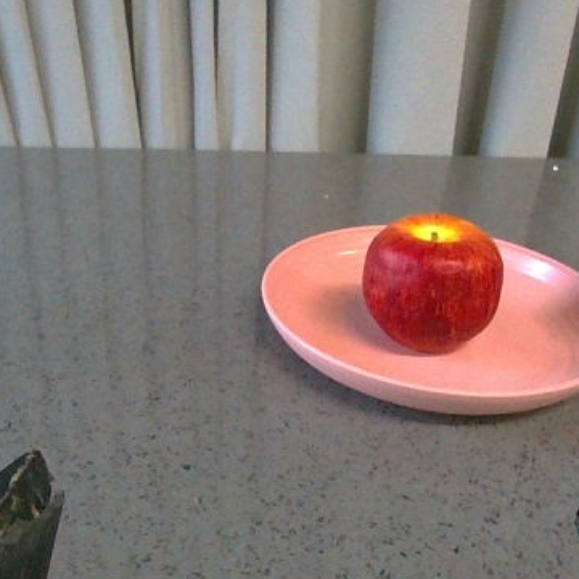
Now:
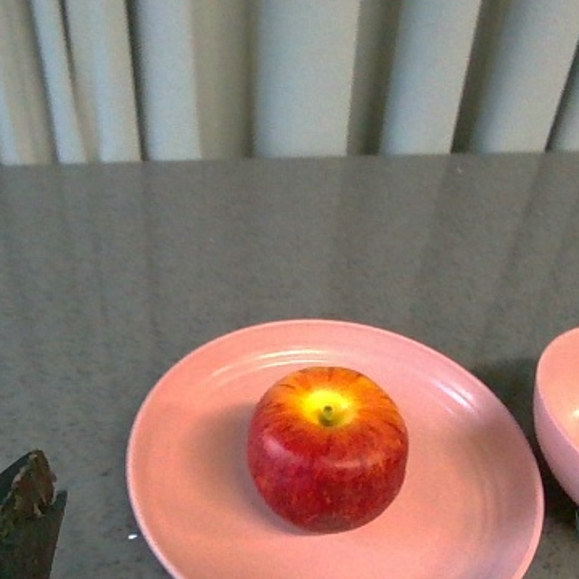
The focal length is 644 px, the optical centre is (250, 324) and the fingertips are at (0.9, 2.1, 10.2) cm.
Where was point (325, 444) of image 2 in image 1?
[432, 247]
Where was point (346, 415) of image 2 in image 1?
[450, 237]
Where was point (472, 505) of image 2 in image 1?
[560, 353]
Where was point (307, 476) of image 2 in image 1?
[416, 271]
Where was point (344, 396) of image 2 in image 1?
[448, 227]
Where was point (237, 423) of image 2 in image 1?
[352, 294]
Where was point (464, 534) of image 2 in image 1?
[552, 367]
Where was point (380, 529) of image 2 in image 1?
[477, 356]
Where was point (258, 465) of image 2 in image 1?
[372, 276]
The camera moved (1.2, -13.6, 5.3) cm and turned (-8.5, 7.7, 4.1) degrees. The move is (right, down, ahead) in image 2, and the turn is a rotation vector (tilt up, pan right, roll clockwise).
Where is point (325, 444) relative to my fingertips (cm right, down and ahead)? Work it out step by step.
In image 1: (432, 247)
Lens distortion: small
Corrected for the turn = (432, 247) rotated by (8.5, -7.7, -4.1) degrees = (336, 141)
Shift in y = 141 - 444 = -303 px
Pixels from centre = 141 - 324 = -183 px
Depth = (focal length * move down - pixels from centre * move ahead) / shift = (644 * (-13.6) - (-183) * 5.3) / (-303) = (-8758.4 - (-969.9)) / (-303) = -7788.5 / (-303) = 25.7 cm
Right of the camera = (x - centre x) * depth / focal length = (325 - 250) * 25.7 / 644 = 3.0 cm
Down from the camera = (y - centre y) * depth / focal length = (444 - 324) * 25.7 / 644 = 4.8 cm
From the fingertips = (right, down, depth) - fingertips = (3.0, 4.8, 25.7) - (0.9, 2.1, 10.2) = (2.1, 2.7, 15.5) cm
Between the fingers? no
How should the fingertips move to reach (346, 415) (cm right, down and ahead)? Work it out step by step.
In image 1: (450, 237)
Lens distortion: small
Corrected for the turn = (450, 237) rotated by (8.5, -7.7, -4.1) degrees = (353, 130)
Shift in y = 130 - 415 = -285 px
Pixels from centre = 130 - 324 = -194 px
Depth = (focal length * move down - pixels from centre * move ahead) / shift = (644 * (-13.6) - (-194) * 5.3) / (-285) = (-8758.4 - (-1028.2)) / (-285) = -7730.2 / (-285) = 27.1 cm
Right of the camera = (x - centre x) * depth / focal length = (346 - 250) * 27.1 / 644 = 4.0 cm
Down from the camera = (y - centre y) * depth / focal length = (415 - 324) * 27.1 / 644 = 3.8 cm
From the fingertips = (right, down, depth) - fingertips = (4.0, 3.8, 27.1) - (0.9, 2.1, 10.2) = (3.1, 1.7, 16.9) cm
Between the fingers? no
